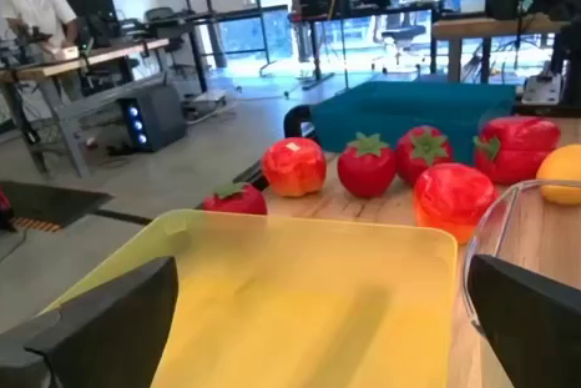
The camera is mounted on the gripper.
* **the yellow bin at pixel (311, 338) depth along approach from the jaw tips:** 6.1in
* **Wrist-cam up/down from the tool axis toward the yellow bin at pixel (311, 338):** down
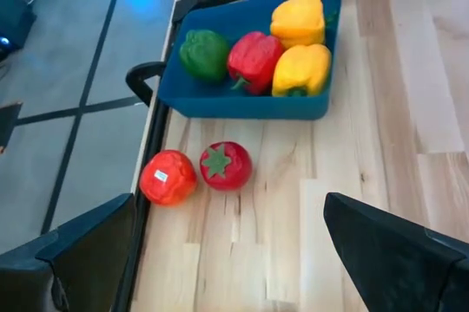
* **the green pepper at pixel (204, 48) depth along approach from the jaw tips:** 14.3in
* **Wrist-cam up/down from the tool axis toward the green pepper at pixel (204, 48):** up
